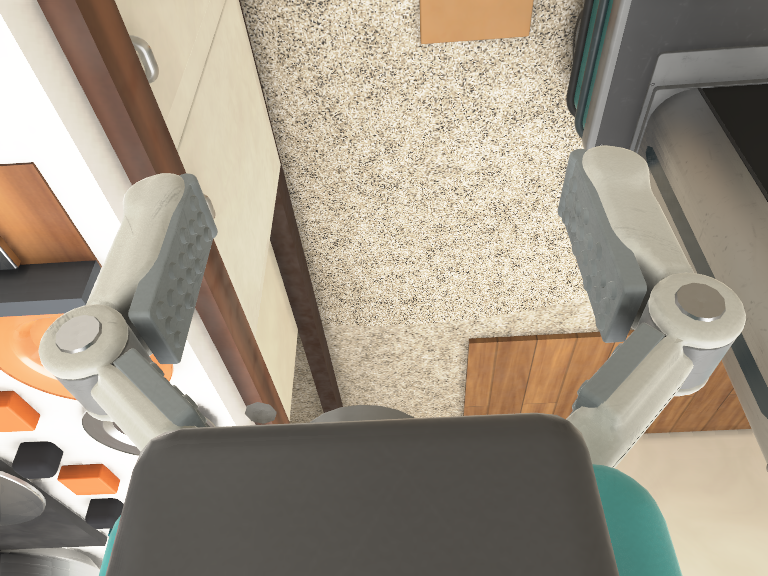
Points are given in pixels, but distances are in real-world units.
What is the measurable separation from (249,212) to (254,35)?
0.43 metres

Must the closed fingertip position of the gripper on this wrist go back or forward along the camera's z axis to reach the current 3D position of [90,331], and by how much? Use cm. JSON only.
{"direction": "back", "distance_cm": 2.9}

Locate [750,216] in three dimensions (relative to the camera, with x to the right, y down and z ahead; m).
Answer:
(0.525, -0.102, 0.856)

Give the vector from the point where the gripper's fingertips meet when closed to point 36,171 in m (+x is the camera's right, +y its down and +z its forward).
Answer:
(-0.207, -0.050, 0.238)

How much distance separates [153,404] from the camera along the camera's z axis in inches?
3.25

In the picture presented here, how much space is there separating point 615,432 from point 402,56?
1333 millimetres

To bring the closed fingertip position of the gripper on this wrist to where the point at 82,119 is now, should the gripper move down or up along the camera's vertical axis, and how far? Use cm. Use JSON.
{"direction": "up", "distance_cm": 8.0}

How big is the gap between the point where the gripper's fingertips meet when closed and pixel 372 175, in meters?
1.47

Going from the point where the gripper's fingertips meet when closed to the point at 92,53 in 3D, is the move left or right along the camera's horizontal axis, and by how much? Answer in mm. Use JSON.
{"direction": "left", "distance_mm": 165}

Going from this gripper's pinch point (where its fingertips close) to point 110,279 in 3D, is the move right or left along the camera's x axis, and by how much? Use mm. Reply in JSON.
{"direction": "left", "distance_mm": 45}

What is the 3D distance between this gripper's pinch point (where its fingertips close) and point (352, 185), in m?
1.49

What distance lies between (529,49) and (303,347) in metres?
1.17

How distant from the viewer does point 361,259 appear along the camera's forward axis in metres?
1.81

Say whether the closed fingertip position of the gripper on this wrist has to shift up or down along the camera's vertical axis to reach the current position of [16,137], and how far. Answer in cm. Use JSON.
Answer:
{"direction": "up", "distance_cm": 6.6}

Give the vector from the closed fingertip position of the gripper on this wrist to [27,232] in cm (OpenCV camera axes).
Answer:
(-23.6, -1.7, 27.7)

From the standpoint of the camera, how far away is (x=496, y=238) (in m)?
1.75

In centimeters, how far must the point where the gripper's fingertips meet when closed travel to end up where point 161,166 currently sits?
34.2

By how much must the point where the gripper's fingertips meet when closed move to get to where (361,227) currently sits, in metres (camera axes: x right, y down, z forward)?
(-0.064, -0.153, 1.588)

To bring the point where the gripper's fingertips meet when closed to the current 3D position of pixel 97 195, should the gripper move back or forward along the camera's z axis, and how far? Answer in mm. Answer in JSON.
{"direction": "forward", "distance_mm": 256}

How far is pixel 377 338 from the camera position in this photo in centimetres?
214.0
